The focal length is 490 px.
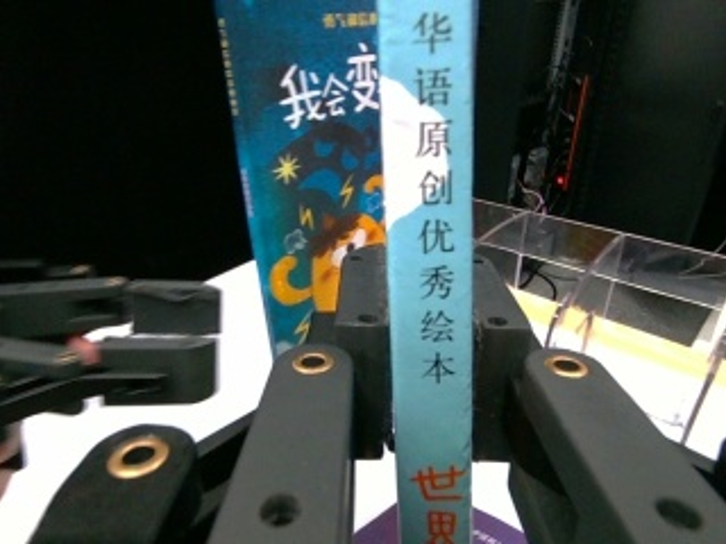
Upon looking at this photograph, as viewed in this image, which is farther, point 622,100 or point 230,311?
point 622,100

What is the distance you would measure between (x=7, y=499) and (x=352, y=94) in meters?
0.341

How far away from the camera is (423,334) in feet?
0.237

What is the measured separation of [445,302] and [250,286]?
1.662 ft

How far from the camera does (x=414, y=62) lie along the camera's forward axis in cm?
6.2

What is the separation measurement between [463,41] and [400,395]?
50mm

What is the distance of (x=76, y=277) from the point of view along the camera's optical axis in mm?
216

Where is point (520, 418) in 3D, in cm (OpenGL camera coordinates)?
(2.6, -2.4, -8.0)

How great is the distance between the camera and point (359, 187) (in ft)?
1.090

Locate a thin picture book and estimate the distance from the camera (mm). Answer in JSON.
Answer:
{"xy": [427, 227], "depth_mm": 68}

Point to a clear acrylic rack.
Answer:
[618,261]

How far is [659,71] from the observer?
1.504m

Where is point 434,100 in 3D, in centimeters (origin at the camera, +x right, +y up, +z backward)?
(0.9, 2.2, -6.3)

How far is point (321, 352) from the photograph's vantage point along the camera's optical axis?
0.077 meters

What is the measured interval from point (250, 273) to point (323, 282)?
0.272 meters

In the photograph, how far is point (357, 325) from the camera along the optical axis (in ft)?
0.263

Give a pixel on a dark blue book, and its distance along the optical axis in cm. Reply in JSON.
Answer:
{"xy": [305, 146], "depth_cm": 29.4}

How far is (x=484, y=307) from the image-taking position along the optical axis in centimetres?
8.9

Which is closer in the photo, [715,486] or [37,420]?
[715,486]
